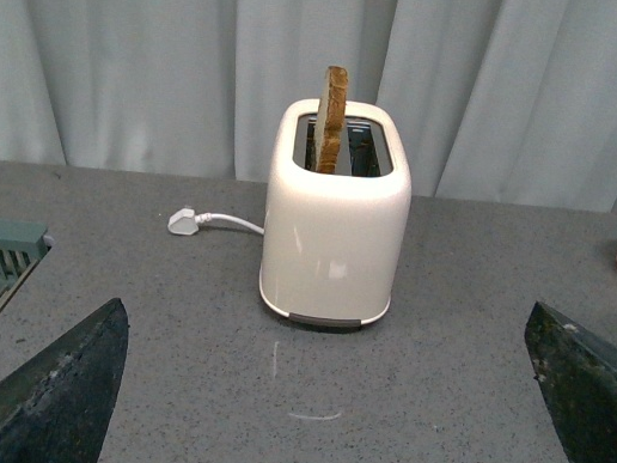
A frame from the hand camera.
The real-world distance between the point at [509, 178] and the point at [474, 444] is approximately 43.6 centimetres.
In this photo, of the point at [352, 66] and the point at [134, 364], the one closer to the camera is the point at [134, 364].
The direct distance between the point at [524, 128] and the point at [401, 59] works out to 19.8 centimetres.
